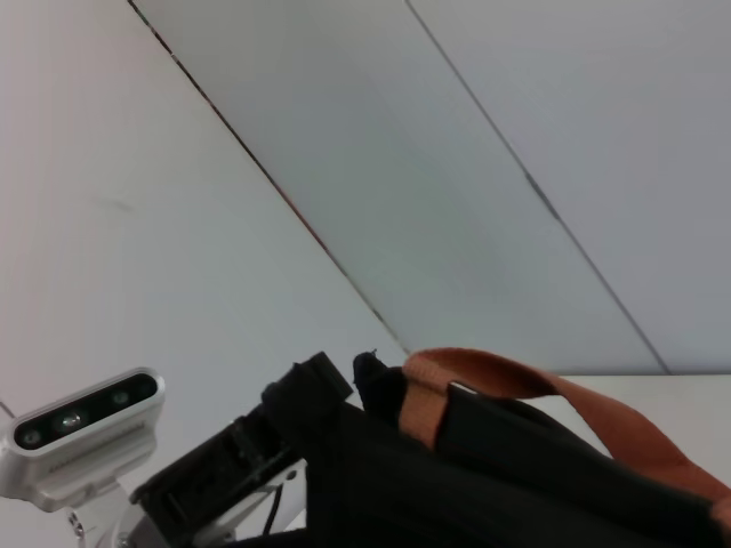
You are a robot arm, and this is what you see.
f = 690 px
Prompt: Checking: how far is pixel (493,308) from my camera right now?
Response: 728 mm

Prompt: What's the spatial distance between pixel (531,46) and pixel (493,308)?
Response: 314 mm

Prompt: So is pixel (452,93) further from the camera than 900 mm, would you say?
Response: Nope

Prompt: Let me know how far beyond pixel (113,465) pixel (420,79) sits along the viewing direction.
Response: 200 mm

Prompt: Report the depth value at pixel (531,46).
Response: 481 mm

Prompt: What's the camera's distance to pixel (273,148)?
Response: 854 mm

Prompt: does pixel (234,372) sit further than 2000 mm away from the lens
Response: Nope

